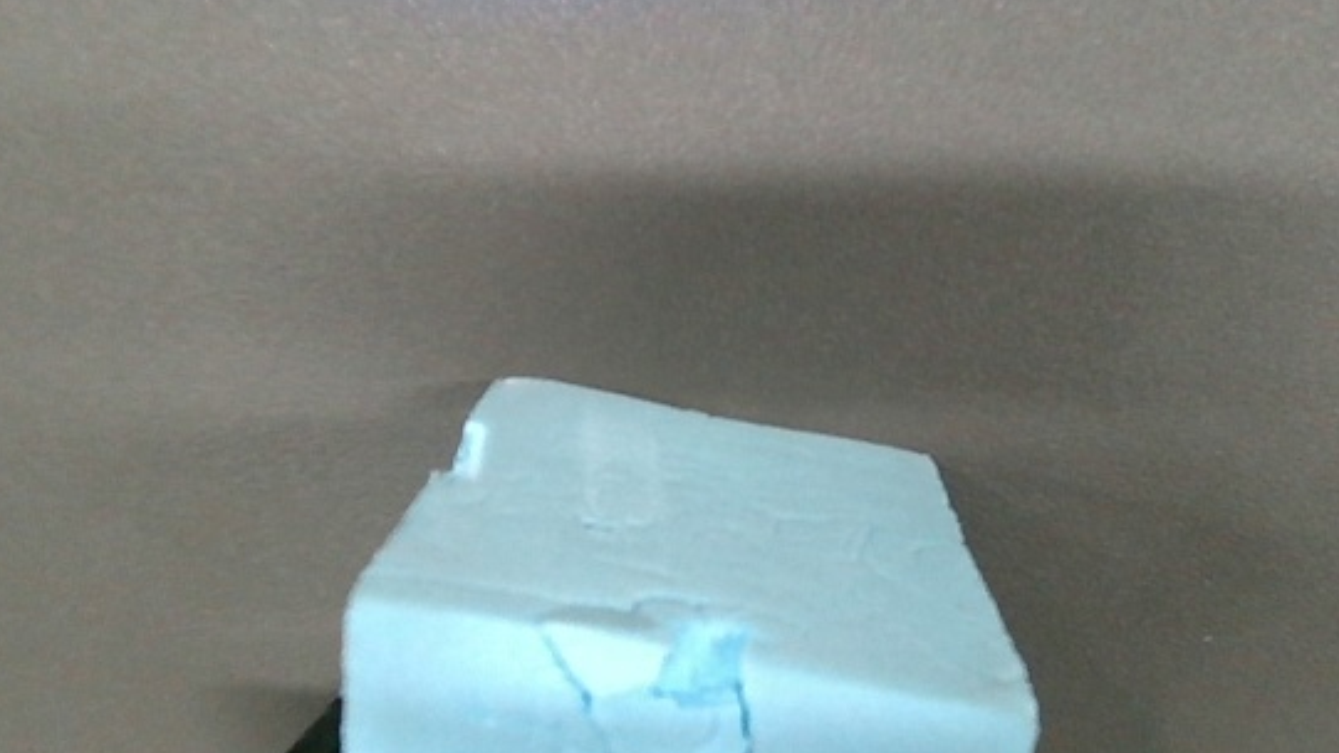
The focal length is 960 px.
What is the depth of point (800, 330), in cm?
12.8
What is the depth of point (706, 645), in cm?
8.4
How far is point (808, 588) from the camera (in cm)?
9.5
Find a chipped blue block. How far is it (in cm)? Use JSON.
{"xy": [689, 699], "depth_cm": 8.4}
